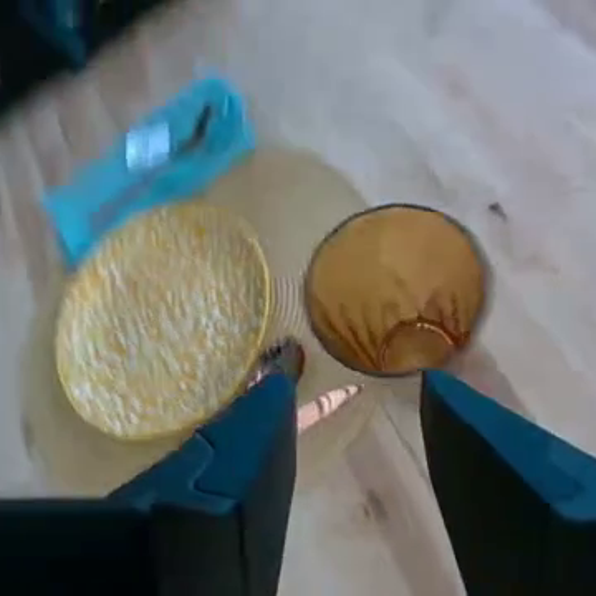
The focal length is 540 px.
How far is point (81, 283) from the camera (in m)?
0.529
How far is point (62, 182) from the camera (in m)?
0.622
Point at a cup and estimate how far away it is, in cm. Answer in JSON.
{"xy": [398, 280], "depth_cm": 33.0}
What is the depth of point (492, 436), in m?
0.074
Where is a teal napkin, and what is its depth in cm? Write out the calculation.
Location: (139, 164)
Edge pixels: (57, 234), (243, 105)
Apparent size = √((243 - 57)² + (234 - 105)²) = 226 px
Physical size ≈ 24.6 cm
Distance from the camera = focal length · physical size / apparent size = 540 · 24.6 / 226 = 58.8 cm
